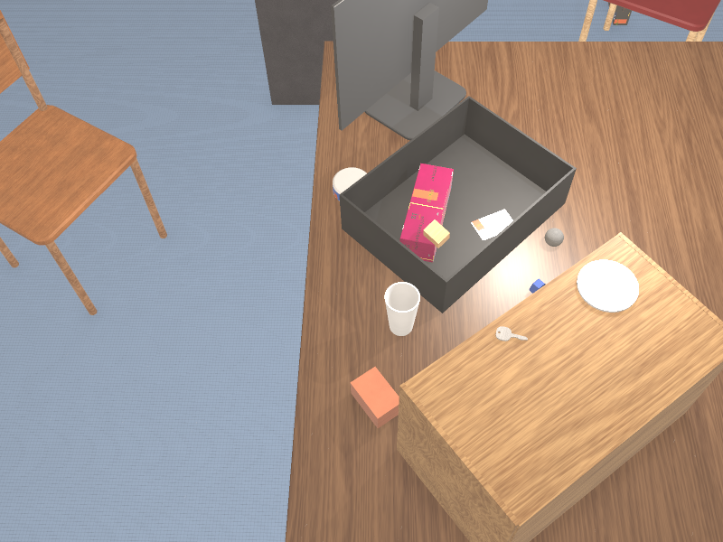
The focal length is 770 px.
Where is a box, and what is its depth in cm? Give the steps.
Location: (427, 209)
Endpoints: (408, 207), (443, 216)
Span in pixels = sqrt((443 - 408)**2 + (216 - 207)**2) = 36 px
Real span ~ 7.6 cm
Distance from the camera = focal length * real span / span in pixels = 770 * 7.6 / 36 = 162.6 cm
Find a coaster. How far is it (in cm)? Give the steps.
Location: (607, 285)
Endpoints: (579, 271), (635, 299)
Span in pixels = sqrt((635 - 579)**2 + (299 - 271)**2) = 63 px
Real span ~ 9.8 cm
Distance from the camera = focal length * real span / span in pixels = 770 * 9.8 / 63 = 119.8 cm
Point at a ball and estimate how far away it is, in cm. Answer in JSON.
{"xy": [554, 237], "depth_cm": 162.5}
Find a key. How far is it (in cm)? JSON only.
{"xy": [507, 334], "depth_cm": 122.5}
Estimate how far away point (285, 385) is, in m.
2.520
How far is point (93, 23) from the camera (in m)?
3.510
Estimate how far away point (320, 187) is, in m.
1.758
